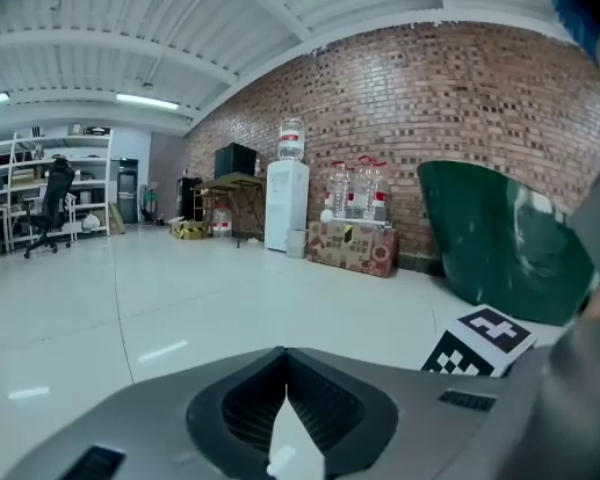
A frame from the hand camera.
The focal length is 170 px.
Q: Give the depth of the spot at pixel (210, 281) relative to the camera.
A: 0.78 metres.
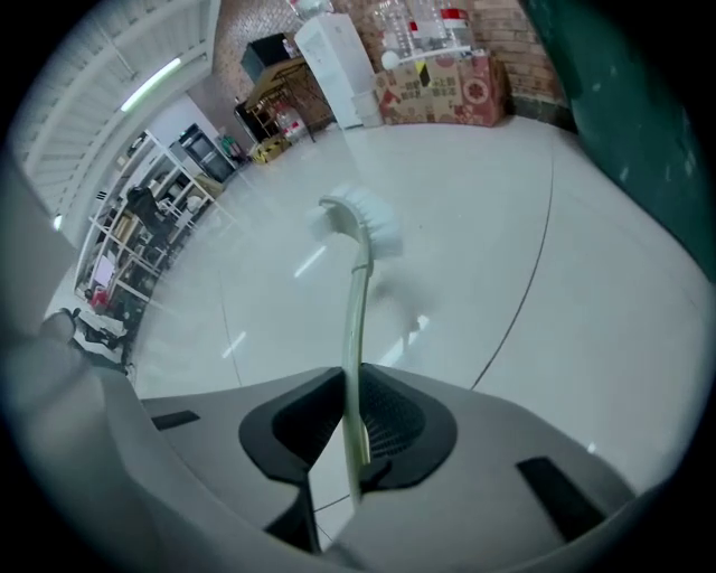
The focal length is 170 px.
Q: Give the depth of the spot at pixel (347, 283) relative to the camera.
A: 0.31 metres.
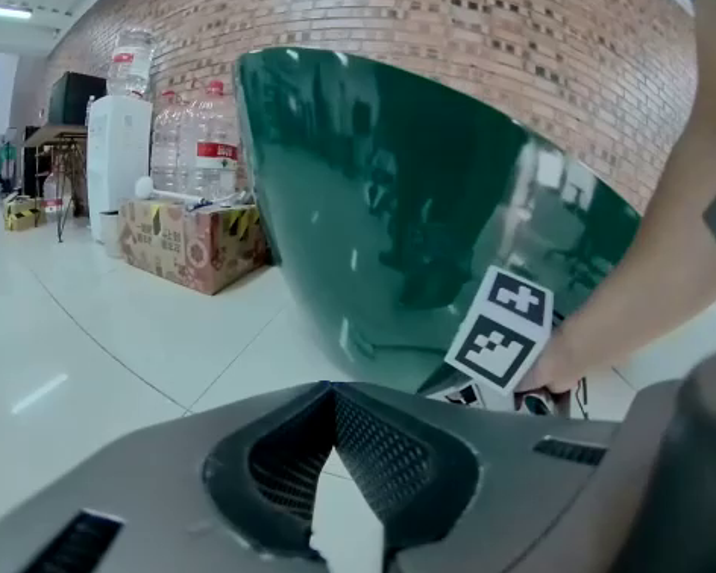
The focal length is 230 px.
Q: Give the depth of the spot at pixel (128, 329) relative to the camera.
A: 0.46 metres.
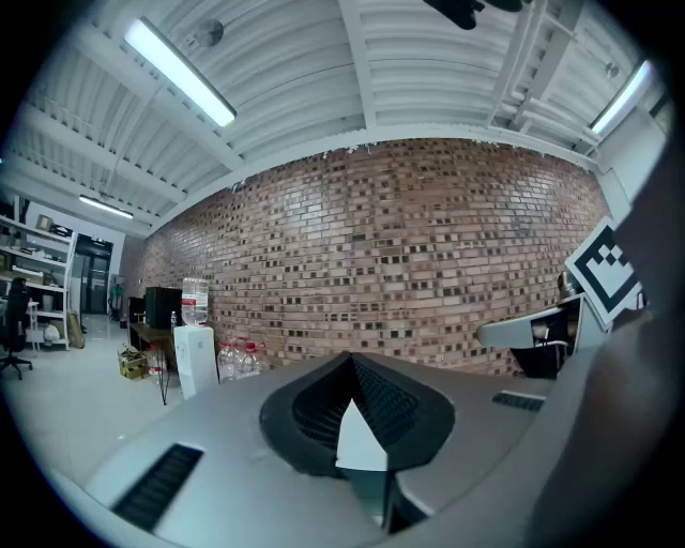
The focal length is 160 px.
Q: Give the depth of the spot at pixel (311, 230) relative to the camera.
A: 1.21 metres.
